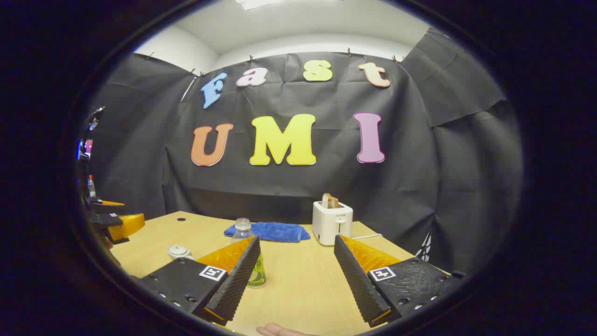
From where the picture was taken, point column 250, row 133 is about 841 millimetres away.
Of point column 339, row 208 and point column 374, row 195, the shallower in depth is point column 339, row 208.
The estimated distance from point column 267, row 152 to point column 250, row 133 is 191 millimetres.
